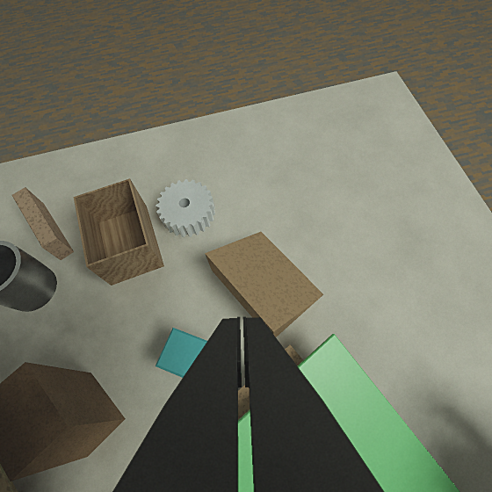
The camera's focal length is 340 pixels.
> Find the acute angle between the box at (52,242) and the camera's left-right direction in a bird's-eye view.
51°
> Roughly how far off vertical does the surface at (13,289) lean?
0°
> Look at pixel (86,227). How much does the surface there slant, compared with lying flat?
90°
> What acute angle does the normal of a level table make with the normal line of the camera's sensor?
25°
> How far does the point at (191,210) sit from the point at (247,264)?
7.6 centimeters
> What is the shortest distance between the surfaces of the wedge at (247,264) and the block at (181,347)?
3.9 centimeters
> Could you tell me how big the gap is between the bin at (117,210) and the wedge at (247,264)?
4.3 centimeters
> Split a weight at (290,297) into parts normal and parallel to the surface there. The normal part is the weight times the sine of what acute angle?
57°
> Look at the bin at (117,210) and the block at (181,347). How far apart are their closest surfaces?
6.4 centimeters
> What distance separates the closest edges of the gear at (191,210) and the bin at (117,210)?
1.0 centimeters
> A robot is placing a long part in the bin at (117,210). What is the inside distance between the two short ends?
6.5 centimeters
